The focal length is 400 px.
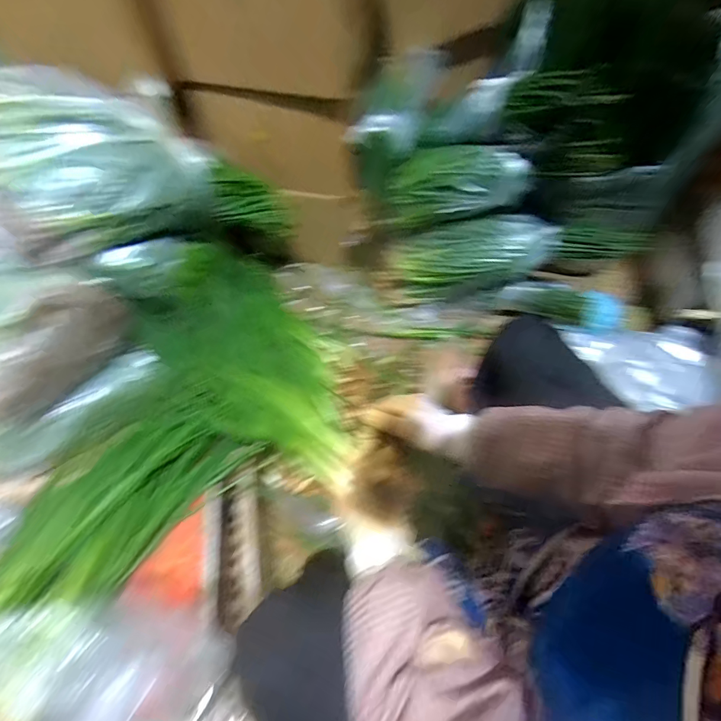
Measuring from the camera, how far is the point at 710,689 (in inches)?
7.29

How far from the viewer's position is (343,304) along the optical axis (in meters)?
1.086

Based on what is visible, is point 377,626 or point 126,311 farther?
point 126,311

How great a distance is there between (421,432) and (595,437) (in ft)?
0.564

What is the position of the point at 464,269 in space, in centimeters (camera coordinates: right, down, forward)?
(23.6, -20.7, 91.4)

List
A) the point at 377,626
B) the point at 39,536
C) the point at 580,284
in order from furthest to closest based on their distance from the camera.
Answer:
the point at 580,284, the point at 39,536, the point at 377,626

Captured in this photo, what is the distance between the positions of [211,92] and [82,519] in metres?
0.826

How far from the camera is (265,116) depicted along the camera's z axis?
33.76 inches

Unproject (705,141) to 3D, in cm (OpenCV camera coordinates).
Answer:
(66.3, -42.1, 77.3)

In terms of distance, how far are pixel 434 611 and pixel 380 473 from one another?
5.75 inches

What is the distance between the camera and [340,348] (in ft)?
3.188

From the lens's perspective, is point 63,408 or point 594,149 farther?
point 63,408

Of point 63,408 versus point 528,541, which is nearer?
point 528,541

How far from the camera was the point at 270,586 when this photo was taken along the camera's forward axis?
0.745m

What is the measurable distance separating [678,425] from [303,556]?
2.175ft

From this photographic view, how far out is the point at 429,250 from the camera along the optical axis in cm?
93.9

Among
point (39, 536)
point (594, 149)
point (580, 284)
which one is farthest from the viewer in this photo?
point (580, 284)

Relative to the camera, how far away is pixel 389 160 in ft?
2.783

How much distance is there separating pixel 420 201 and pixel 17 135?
0.749 m

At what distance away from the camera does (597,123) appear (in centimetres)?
65.5

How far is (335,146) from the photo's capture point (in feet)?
2.808

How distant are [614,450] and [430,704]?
25.7cm

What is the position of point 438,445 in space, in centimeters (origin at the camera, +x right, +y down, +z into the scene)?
(8.7, 9.5, 45.1)
